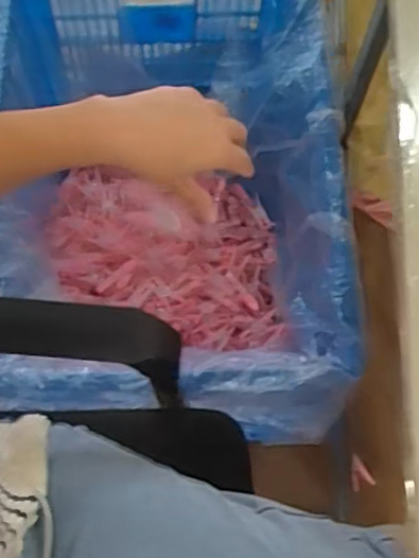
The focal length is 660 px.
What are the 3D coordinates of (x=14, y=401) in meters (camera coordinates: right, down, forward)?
(-0.224, 0.141, 0.742)

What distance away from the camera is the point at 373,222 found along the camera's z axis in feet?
4.127

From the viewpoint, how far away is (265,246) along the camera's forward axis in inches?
46.87

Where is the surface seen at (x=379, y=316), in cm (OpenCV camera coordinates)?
(31.3, 7.1, 124.8)

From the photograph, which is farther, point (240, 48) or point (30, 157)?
point (240, 48)

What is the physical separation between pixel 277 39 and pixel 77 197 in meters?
0.435

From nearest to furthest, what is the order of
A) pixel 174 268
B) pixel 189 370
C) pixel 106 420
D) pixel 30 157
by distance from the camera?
pixel 30 157, pixel 106 420, pixel 189 370, pixel 174 268

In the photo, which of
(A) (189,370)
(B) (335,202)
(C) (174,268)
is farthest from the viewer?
(C) (174,268)

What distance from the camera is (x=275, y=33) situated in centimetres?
100.3

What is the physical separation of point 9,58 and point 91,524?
2.508 ft

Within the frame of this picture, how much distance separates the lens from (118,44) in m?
1.167

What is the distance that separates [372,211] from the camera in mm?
1258

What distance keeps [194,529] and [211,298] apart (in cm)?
65.4

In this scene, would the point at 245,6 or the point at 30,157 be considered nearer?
the point at 30,157

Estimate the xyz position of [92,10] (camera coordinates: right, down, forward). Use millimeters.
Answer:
(-189, -435, 1074)

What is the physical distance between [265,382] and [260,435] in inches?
5.63

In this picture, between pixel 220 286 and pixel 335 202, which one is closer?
pixel 335 202

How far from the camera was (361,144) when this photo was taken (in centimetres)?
133.3

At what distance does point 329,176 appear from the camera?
2.912 ft

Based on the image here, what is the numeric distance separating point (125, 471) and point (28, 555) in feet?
0.315

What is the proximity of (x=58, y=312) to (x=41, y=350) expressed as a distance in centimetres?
3.4

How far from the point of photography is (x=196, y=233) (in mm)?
1140

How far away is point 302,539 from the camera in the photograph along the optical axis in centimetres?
44.8
